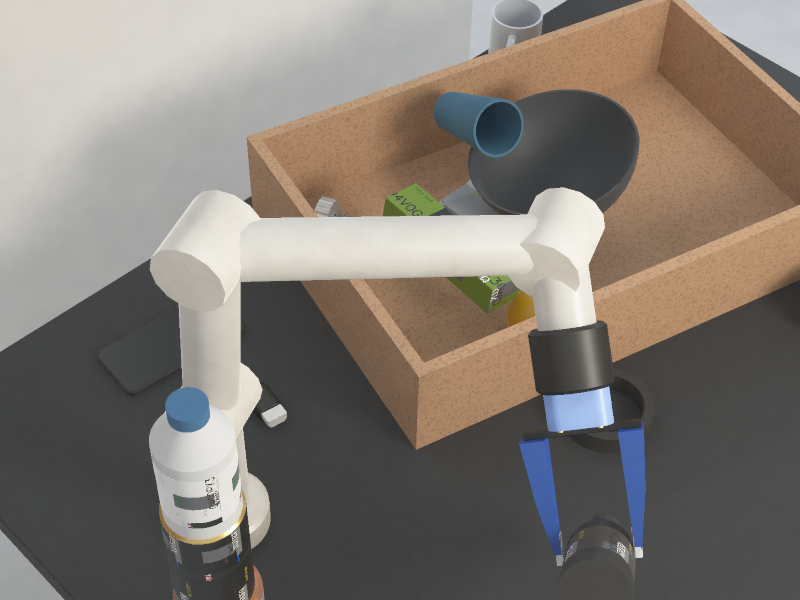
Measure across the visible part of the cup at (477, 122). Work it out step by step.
Physical size ≈ 5.9 cm
Edge pixels: (474, 147), (482, 96)
Size in the image = √((482 − 474)² + (147 − 96)²) = 52 px
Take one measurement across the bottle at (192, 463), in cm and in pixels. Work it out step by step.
Physical size ≈ 5.9 cm
Edge pixels: (154, 470), (237, 456)
Size in the image = √((237 − 154)² + (470 − 456)²) = 84 px
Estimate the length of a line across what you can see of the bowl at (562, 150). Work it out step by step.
Physical size ≈ 19.6 cm
Edge pixels: (469, 153), (638, 149)
Size in the image = √((638 − 469)² + (153 − 149)²) = 169 px
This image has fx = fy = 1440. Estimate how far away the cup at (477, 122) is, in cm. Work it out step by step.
Depth = focal length × physical size / size in the image = 1440 × 5.9 / 52 = 163.4 cm
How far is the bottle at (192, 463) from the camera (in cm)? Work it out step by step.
Depth = focal length × physical size / size in the image = 1440 × 5.9 / 84 = 101.1 cm
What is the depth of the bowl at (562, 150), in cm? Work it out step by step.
Depth = focal length × physical size / size in the image = 1440 × 19.6 / 169 = 167.0 cm
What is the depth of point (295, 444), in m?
1.500
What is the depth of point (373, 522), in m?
1.437
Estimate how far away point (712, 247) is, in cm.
153.4
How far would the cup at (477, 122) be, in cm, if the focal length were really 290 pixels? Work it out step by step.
Depth = focal length × physical size / size in the image = 290 × 5.9 / 52 = 32.9 cm
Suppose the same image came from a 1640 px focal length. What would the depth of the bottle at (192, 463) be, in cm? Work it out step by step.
Depth = focal length × physical size / size in the image = 1640 × 5.9 / 84 = 115.2 cm
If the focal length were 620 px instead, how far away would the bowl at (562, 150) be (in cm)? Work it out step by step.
Depth = focal length × physical size / size in the image = 620 × 19.6 / 169 = 71.9 cm
